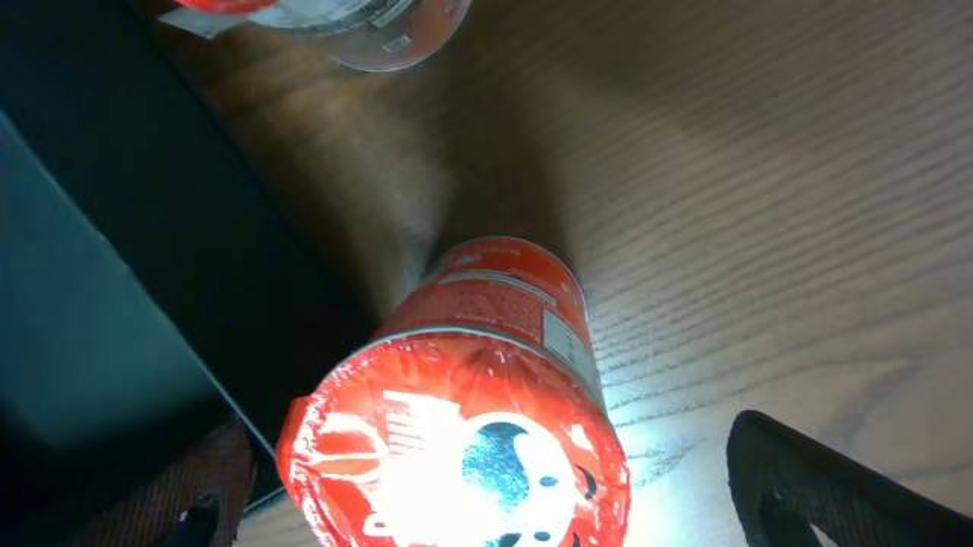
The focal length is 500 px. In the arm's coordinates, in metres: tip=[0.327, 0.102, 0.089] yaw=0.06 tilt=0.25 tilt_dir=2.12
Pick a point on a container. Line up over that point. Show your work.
Container: pixel (450, 448)
Going straight down, the gripper lands at: (483, 442)
Gap right in the picture: about -0.006 m
Gap up in the picture: about -0.002 m
Picture right, in the arm's axes = (cos(yaw), sin(yaw)) = (cos(0.06), sin(0.06)) = (0.998, 0.060)
Picture up, in the arm's axes = (-sin(yaw), cos(yaw)) = (-0.060, 0.998)
Move = gap right * picture right + gap up * picture up = -0.006 * (0.998, 0.060) + (-0.002) * (-0.060, 0.998) = (-0.006, -0.002) m
Target = tip + move = (0.327, 0.102) + (-0.006, -0.002) = (0.321, 0.100) m
Length of the move = sqrt((-0.006)^2 + (-0.002)^2) = 0.006 m
Already lined up (within 0.02 m)? 0.006 < 0.02, so yes
